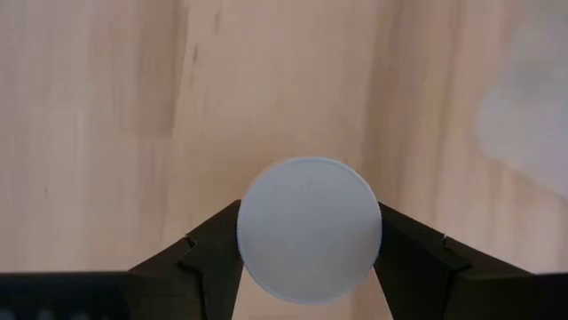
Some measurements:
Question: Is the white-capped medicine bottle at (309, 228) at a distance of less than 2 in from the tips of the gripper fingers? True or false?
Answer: True.

